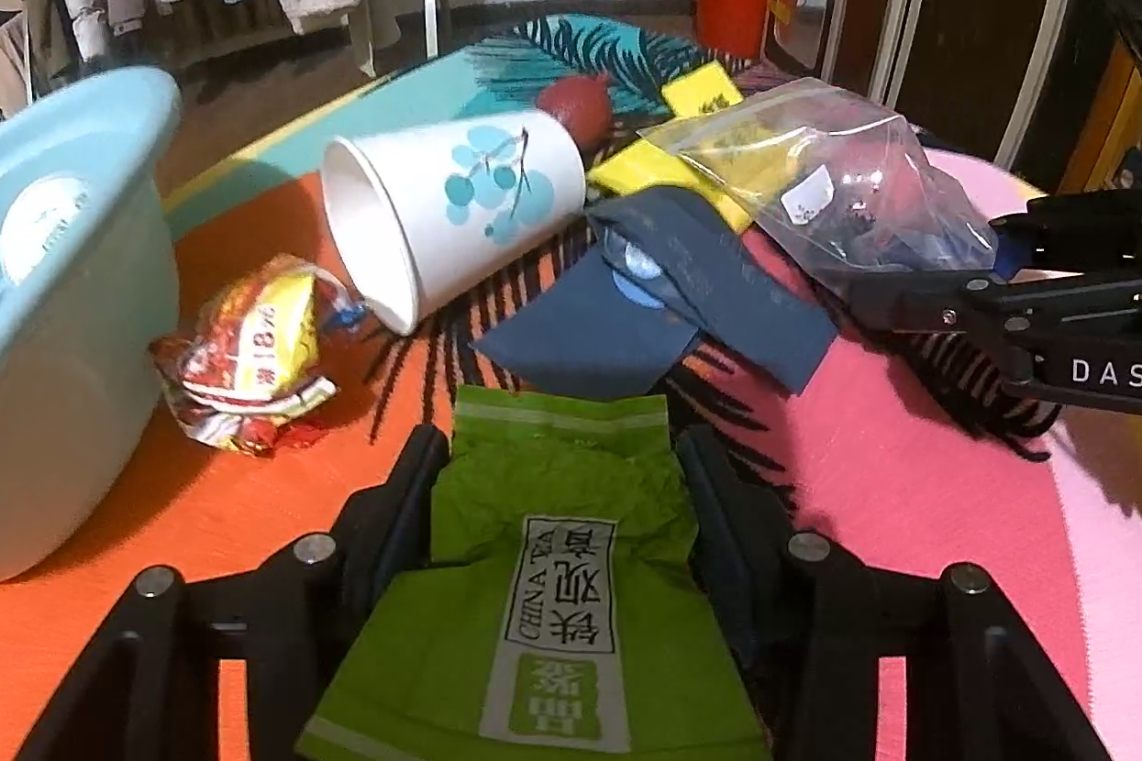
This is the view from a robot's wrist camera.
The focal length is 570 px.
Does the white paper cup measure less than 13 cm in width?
yes
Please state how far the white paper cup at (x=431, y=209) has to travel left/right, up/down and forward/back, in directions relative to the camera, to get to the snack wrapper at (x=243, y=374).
4.9 cm to the left, then 4.9 cm down, then 3.2 cm back
